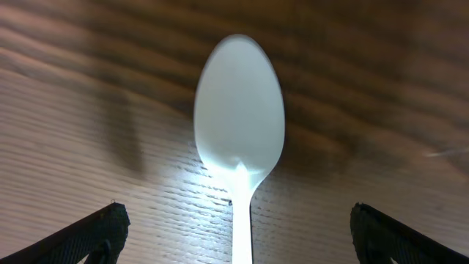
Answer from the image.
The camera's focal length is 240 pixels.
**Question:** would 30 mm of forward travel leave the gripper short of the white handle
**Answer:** no

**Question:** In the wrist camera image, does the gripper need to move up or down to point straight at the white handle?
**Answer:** down

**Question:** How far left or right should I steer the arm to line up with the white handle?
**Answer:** 4 mm right

